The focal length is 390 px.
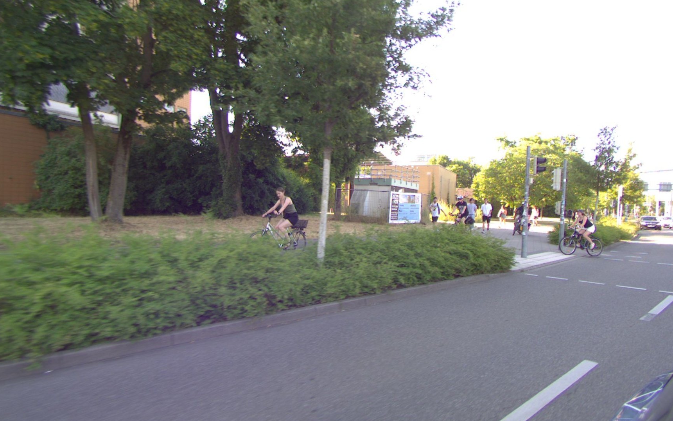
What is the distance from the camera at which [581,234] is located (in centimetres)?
1434

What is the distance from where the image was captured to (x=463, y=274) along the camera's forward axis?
8499 millimetres

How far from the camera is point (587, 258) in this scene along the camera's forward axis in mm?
12870

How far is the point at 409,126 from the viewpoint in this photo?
22.3 feet

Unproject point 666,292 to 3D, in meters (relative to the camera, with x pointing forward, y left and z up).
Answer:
(7.57, -6.27, -1.50)

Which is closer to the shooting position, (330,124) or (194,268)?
(194,268)

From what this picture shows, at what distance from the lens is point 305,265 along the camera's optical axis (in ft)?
18.5

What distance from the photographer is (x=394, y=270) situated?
7.23 metres

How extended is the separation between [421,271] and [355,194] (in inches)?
668

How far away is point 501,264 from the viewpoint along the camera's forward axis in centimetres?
940

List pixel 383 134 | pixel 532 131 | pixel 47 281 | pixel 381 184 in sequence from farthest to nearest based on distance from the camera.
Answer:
pixel 532 131 → pixel 381 184 → pixel 383 134 → pixel 47 281

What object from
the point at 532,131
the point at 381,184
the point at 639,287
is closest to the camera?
the point at 639,287

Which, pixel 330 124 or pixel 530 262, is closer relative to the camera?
pixel 330 124

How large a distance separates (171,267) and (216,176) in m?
18.1

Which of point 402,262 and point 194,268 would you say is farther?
point 402,262

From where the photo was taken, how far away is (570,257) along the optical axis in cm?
1299

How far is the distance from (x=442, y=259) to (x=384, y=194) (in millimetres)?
16069

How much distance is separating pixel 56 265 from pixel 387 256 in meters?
4.80

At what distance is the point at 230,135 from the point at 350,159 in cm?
593

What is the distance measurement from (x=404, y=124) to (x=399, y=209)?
52.2 feet

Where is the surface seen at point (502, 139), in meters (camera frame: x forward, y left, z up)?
(55.44, -23.40, 9.66)

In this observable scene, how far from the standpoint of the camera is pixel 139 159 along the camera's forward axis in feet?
74.4

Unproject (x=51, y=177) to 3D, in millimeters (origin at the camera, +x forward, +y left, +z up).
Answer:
(18384, 13803, 1559)
